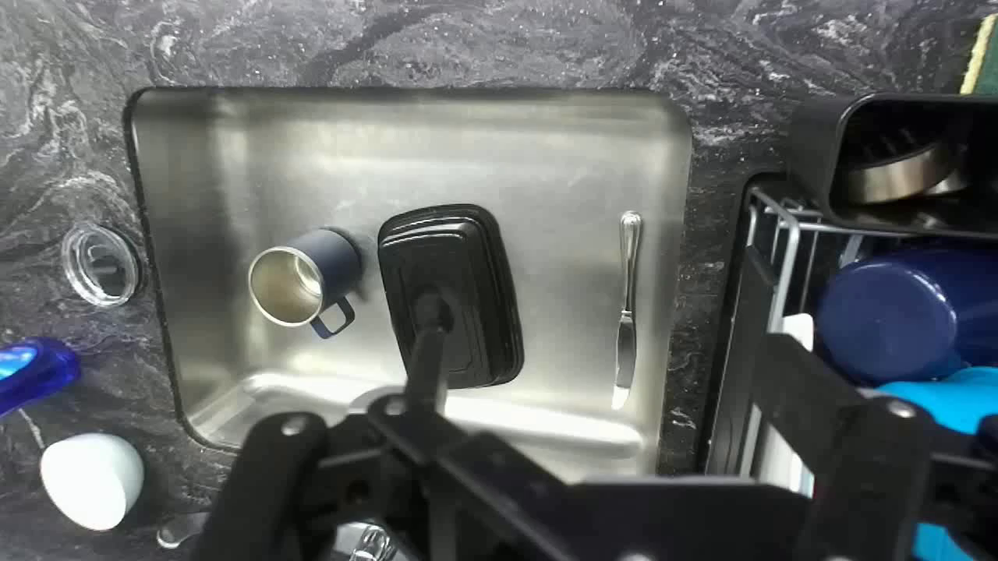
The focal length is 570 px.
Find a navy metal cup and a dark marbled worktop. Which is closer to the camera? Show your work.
Navy metal cup: at (324, 264), depth ≈ 62.8 cm
Dark marbled worktop: at (483, 44), depth ≈ 43.9 cm
Depths: 43.9 < 62.8
Closer: dark marbled worktop
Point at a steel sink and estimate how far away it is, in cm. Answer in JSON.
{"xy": [577, 186], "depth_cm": 60.5}
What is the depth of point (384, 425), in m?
0.109
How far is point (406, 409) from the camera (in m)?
0.114
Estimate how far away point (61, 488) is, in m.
0.692
